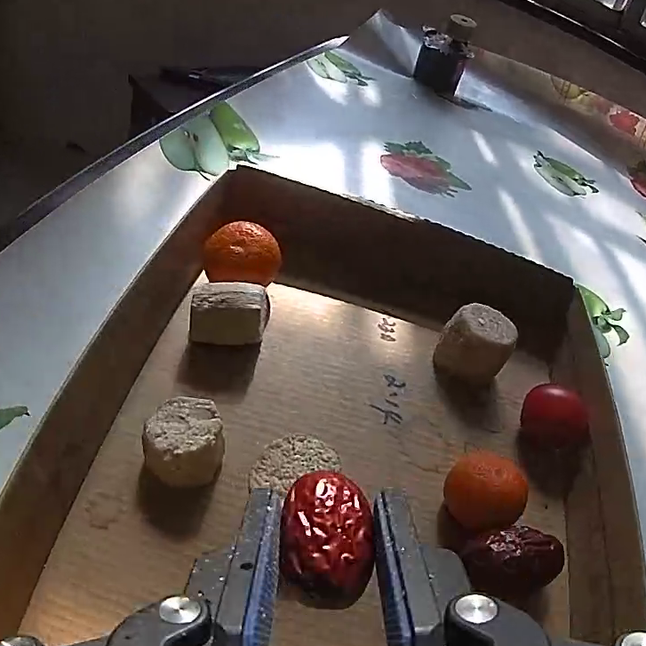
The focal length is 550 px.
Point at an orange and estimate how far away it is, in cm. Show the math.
Position in the image: (485, 490)
Edge pixels: (457, 520), (514, 463)
Size in the image = √((514 − 457)² + (520 − 463)²) = 81 px
Real size ≈ 2.9 cm
Depth = focal length × real size ÷ size in the image = 550 × 2.9 ÷ 81 = 19.7 cm
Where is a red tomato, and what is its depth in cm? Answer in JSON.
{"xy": [554, 413], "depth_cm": 22.3}
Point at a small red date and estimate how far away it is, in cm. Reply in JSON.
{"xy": [327, 525], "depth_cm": 10.7}
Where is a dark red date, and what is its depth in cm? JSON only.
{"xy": [514, 562], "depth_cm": 17.0}
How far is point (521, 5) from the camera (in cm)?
97.7
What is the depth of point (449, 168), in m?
0.42
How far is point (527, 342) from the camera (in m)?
0.29
